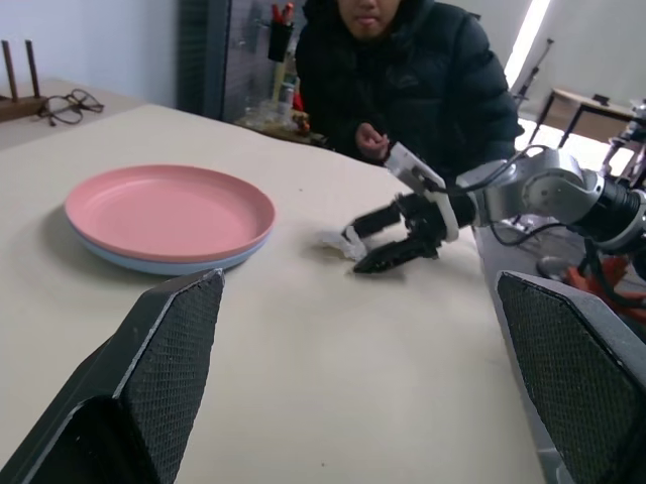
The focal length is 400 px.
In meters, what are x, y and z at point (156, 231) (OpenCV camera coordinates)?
(-0.159, -0.014, 0.379)

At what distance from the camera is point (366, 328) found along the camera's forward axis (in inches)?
13.35

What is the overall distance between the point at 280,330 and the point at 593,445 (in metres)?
0.261

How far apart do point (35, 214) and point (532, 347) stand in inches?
17.00

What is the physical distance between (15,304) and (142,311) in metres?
0.281

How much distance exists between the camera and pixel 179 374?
0.075 m

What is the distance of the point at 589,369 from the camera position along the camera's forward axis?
6.8 cm

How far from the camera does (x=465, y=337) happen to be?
0.359 metres

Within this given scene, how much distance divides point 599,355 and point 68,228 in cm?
41.3

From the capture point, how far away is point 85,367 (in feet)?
0.204

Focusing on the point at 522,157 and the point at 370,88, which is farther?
the point at 370,88

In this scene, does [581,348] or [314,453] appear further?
[314,453]

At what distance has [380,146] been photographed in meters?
0.966

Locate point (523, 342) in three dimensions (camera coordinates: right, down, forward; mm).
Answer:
(46, 22, 91)

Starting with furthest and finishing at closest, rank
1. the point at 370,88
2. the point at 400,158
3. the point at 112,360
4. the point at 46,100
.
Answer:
the point at 370,88 → the point at 46,100 → the point at 400,158 → the point at 112,360

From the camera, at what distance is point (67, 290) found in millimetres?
300

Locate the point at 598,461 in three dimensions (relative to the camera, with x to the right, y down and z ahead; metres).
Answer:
(0.046, 0.036, 0.066)

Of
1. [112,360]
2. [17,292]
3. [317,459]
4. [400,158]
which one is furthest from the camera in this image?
[400,158]

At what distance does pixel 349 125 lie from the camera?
0.999 m

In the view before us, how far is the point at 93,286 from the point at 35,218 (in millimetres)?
120

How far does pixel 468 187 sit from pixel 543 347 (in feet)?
1.137

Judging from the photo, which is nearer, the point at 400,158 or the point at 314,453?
the point at 314,453

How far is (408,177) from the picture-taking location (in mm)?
392
